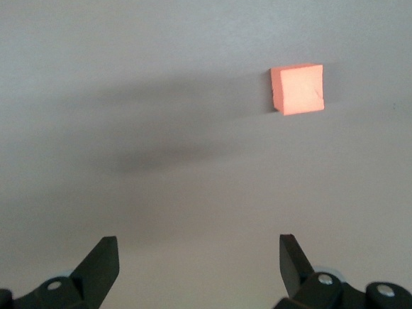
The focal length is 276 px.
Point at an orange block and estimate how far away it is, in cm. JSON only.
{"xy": [298, 89], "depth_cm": 38.7}
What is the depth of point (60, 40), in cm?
40.0
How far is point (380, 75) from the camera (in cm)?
42.9
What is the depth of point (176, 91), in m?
0.43
